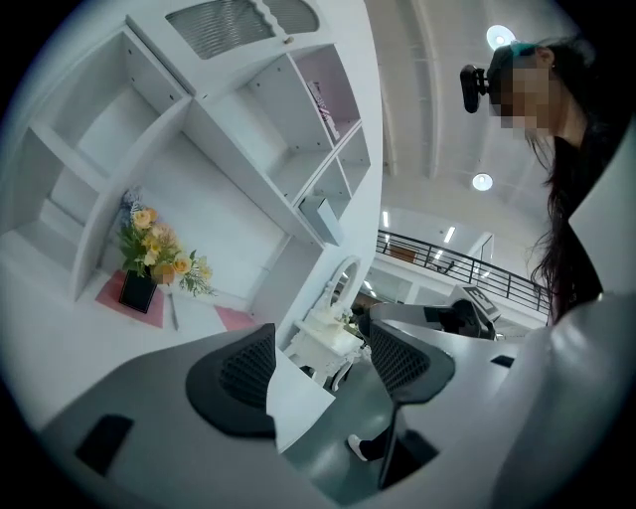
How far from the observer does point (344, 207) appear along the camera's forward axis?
2.633 feet

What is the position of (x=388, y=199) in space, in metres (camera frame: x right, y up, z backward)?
(2.789, 2.162, -5.702)

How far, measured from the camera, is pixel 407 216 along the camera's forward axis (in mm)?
5562

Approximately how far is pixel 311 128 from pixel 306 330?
1.304 m

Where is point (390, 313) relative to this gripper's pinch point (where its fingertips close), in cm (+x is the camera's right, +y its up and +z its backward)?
(5.9, -0.6, -2.0)

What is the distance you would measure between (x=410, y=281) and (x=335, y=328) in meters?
3.199

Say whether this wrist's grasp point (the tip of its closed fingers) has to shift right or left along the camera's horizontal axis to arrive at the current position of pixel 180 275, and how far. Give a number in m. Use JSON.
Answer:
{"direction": "left", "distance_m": 0.326}

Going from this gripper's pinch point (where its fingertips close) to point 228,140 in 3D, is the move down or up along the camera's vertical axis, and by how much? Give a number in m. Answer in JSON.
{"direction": "up", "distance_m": 0.333}

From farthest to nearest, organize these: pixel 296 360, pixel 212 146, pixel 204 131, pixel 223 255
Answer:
pixel 296 360, pixel 223 255, pixel 212 146, pixel 204 131

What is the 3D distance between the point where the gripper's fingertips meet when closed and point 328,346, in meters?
1.120

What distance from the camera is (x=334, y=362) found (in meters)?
0.958

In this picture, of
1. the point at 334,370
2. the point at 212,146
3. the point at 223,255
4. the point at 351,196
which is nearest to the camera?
the point at 212,146

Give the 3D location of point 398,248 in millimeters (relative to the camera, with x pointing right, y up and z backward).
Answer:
(2592, 125, -4623)

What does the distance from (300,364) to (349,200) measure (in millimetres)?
1425

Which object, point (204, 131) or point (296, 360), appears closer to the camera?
point (204, 131)

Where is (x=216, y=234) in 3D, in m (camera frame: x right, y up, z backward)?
(-0.433, 0.074, -0.552)

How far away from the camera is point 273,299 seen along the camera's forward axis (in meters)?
0.740

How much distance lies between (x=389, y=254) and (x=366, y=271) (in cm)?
275.2

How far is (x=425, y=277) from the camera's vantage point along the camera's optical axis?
3.598 metres

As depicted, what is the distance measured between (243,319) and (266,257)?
34.4 cm

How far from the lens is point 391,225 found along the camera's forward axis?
6197 mm

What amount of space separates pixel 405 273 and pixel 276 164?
425.0 centimetres

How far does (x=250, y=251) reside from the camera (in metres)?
0.714

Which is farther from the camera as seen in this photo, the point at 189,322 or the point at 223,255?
the point at 223,255

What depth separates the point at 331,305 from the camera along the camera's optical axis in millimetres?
1796

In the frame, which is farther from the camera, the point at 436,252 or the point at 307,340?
the point at 436,252

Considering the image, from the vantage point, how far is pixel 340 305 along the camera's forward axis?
1833 millimetres
